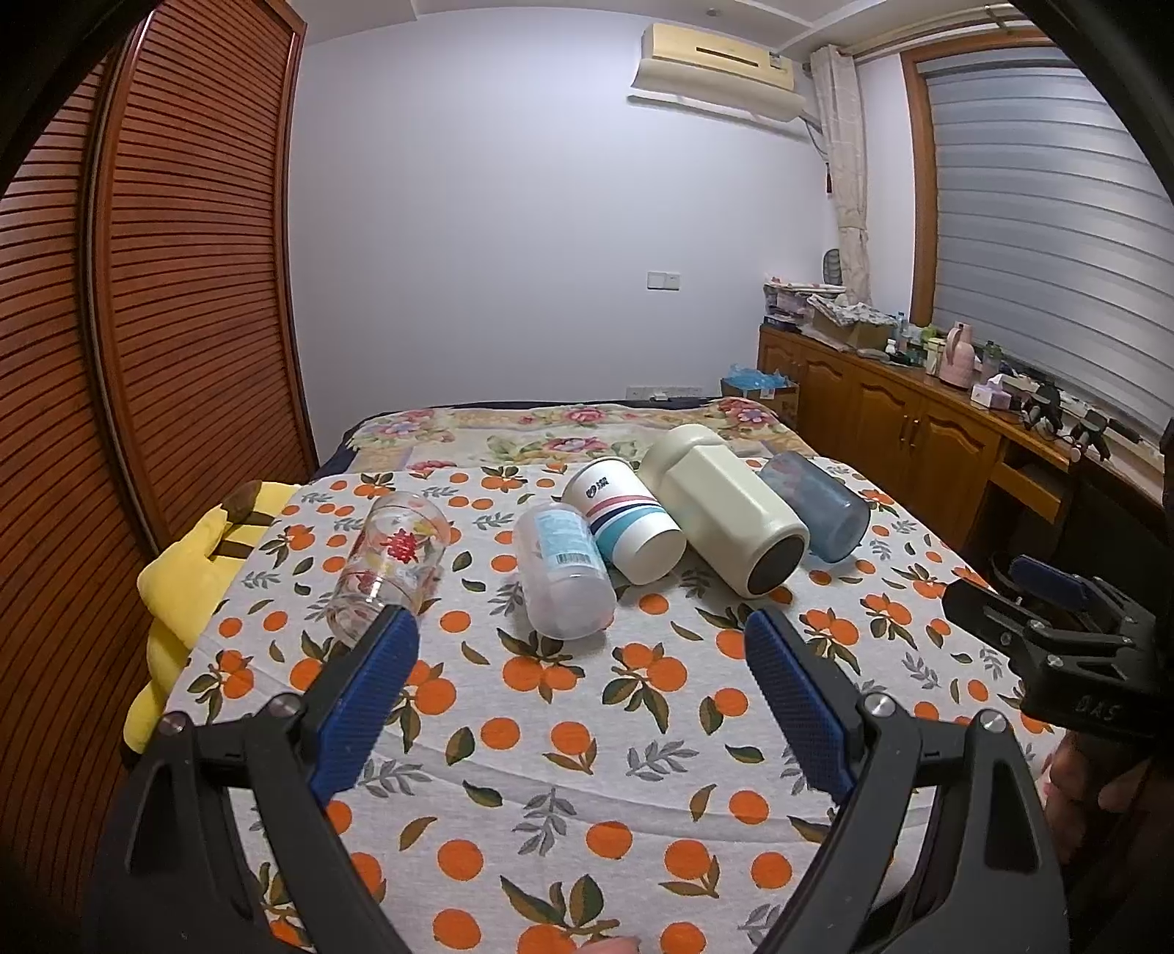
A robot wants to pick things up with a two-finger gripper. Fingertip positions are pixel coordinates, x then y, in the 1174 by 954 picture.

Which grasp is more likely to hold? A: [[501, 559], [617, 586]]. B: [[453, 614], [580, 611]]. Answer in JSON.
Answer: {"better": "A", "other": "finger_hits_object"}

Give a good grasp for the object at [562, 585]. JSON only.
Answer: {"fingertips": [[503, 581], [610, 565]]}

